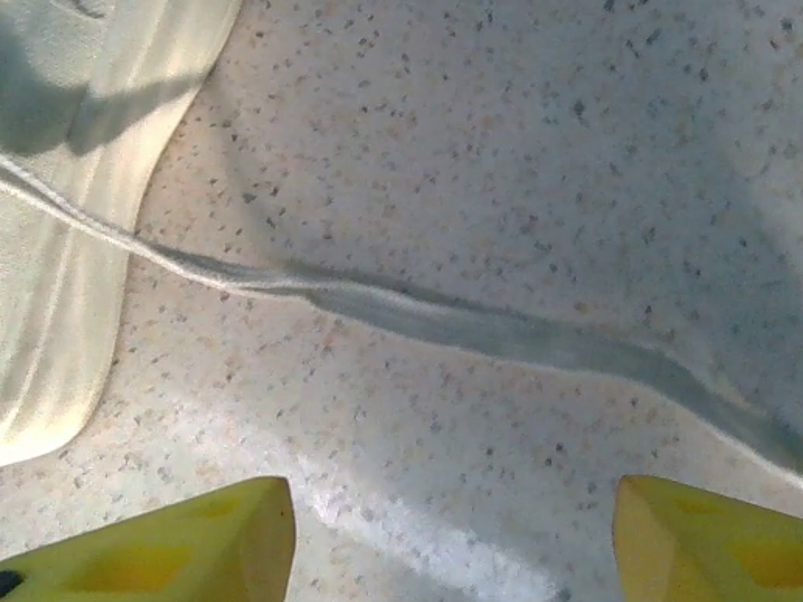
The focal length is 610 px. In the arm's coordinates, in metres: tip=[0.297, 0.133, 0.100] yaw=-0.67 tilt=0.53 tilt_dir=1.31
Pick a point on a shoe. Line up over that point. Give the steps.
Shoe: at (90, 14)
Going straight down, the gripper lands at: (520, 401)
Offset right in the image ~ -0.110 m
Offset up in the image ~ 0.110 m
Image right, in the arm's axes = (cos(yaw), sin(yaw)) = (cos(-0.67), sin(-0.67)) = (0.784, -0.621)
Image up, in the arm's axes = (-sin(yaw), cos(yaw)) = (0.621, 0.784)
Move = offset right * image right + offset up * image up = -0.110 * (0.784, -0.621) + 0.110 * (0.621, 0.784) = (-0.018, 0.155) m
Goal = tip + move = (0.297, 0.133) + (-0.018, 0.155) = (0.279, 0.288) m
Distance to move = sqrt((-0.018)**2 + 0.155**2) = 0.156 m
Lined up before moving (within 0.02 m)? 0.156 >= 0.02, so no
